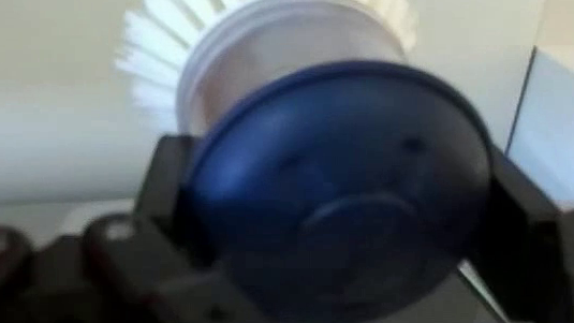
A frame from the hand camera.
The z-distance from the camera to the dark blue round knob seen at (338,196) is 0.130 m.
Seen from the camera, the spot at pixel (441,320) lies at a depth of 0.310 m.
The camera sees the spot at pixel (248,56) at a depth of 0.150 m.
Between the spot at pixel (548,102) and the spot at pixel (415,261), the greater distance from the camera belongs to the spot at pixel (548,102).
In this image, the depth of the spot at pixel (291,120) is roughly 0.127 m.
